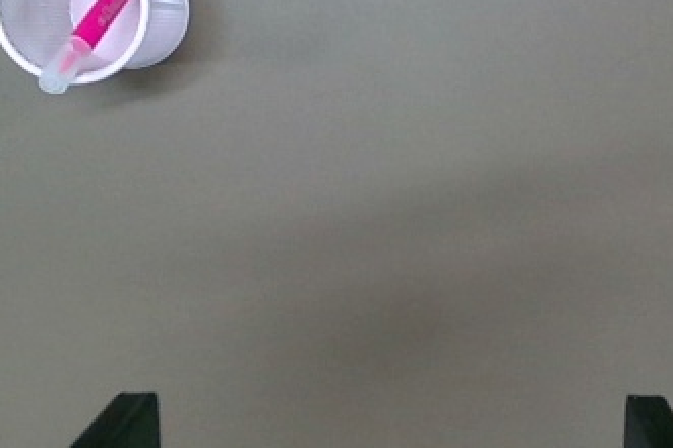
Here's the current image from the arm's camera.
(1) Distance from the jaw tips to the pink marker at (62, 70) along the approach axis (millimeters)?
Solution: 290
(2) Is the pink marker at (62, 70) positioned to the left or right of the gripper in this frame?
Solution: left
